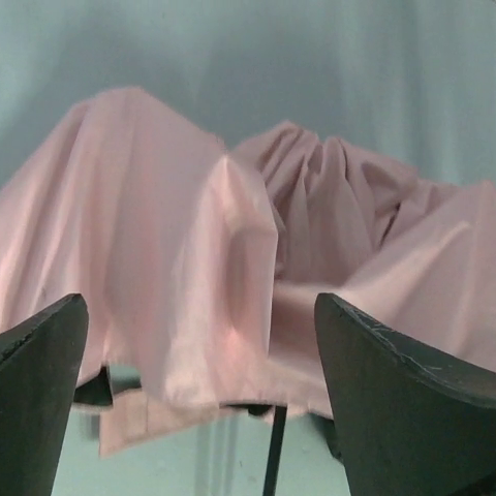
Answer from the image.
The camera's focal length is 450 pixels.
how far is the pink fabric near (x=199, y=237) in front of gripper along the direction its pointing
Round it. I'd say 5 centimeters.
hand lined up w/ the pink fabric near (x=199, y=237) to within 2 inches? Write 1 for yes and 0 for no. 1
